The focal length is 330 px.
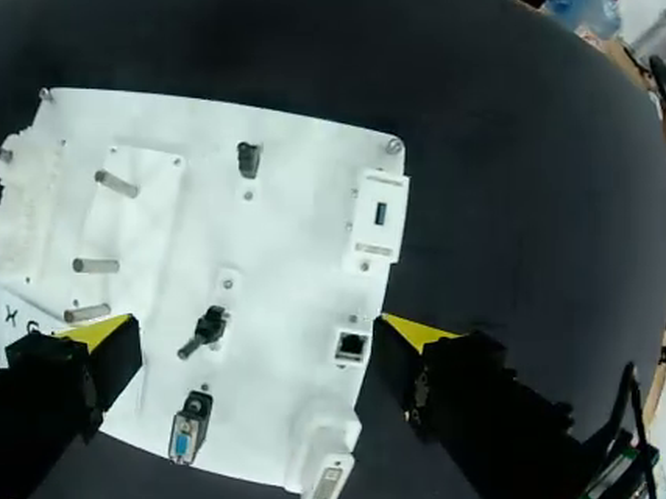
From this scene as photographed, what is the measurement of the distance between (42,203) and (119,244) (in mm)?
79

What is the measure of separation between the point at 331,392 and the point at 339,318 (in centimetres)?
4.7

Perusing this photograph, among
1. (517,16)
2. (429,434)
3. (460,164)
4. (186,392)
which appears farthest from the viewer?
(517,16)

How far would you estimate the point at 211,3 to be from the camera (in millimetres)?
204

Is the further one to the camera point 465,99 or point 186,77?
point 465,99

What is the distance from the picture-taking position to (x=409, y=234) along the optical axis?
0.684ft

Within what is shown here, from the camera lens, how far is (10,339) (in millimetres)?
162

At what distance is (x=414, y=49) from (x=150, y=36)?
0.215 meters

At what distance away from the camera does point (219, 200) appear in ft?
0.623

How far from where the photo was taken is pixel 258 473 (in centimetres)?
18.3

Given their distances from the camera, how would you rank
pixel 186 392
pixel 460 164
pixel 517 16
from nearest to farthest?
pixel 186 392, pixel 460 164, pixel 517 16

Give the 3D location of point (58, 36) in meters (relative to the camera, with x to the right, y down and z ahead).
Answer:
(-0.257, -0.202, 0.183)

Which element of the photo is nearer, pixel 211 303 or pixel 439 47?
pixel 211 303

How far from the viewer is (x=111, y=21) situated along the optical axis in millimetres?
192

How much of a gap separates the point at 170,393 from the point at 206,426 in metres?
0.035

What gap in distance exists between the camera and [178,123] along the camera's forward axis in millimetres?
190

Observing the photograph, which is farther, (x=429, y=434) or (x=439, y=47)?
(x=439, y=47)

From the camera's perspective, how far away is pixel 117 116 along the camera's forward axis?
0.184 meters

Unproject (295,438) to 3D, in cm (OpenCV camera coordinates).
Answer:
(-1.7, 11.5, 17.5)

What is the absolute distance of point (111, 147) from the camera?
17.8 centimetres

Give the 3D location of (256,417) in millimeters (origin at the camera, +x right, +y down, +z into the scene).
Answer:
(-43, 107, 185)

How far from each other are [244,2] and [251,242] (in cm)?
19.9

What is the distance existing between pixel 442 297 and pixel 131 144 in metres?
0.232
